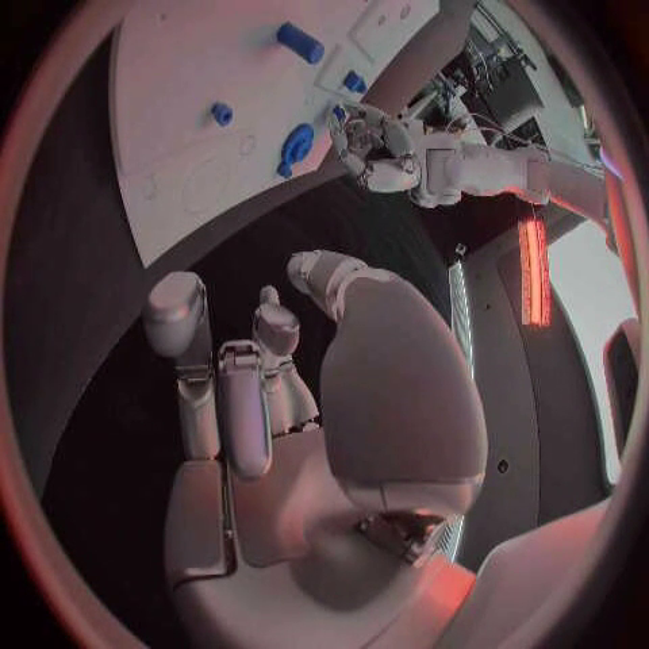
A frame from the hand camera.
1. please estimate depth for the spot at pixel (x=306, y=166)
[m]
0.333 m
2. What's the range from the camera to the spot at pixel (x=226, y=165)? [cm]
16.2 cm
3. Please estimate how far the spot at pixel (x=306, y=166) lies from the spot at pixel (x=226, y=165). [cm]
22.3 cm
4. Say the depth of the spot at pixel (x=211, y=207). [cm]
19.2 cm
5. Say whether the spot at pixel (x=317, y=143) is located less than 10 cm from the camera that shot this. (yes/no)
no
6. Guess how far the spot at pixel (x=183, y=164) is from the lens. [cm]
11.2 cm
